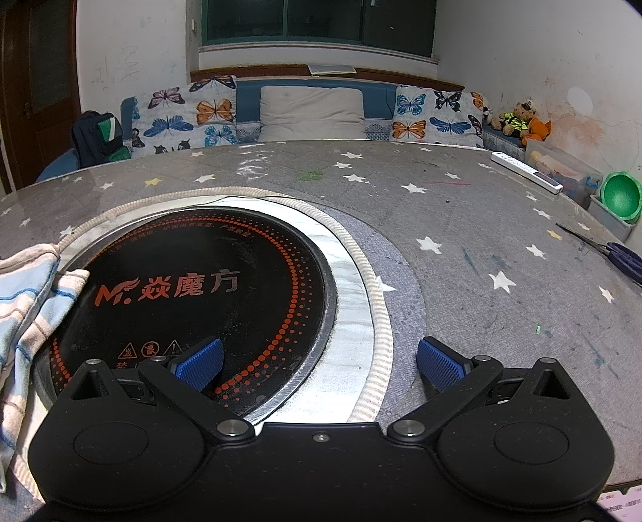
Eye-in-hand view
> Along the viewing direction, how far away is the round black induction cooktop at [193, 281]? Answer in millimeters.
197
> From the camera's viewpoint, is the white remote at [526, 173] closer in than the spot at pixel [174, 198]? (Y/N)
N
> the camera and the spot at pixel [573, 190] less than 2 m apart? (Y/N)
Y
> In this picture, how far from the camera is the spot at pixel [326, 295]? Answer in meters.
0.19
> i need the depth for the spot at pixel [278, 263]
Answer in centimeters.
22
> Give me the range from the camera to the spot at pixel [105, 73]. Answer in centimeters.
120
